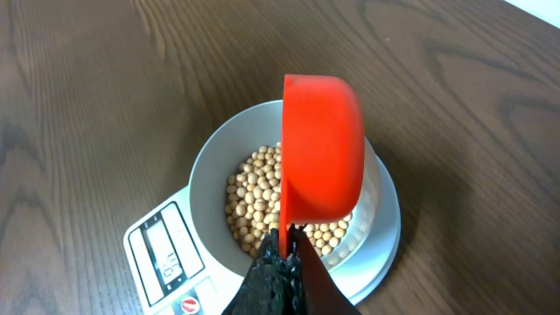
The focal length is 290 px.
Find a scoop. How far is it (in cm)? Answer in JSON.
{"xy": [321, 113], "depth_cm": 9.5}
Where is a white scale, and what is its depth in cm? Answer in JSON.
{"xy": [185, 284], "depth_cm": 22.3}
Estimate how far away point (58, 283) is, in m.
0.263
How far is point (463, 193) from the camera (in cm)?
23.1
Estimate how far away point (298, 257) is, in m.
0.077
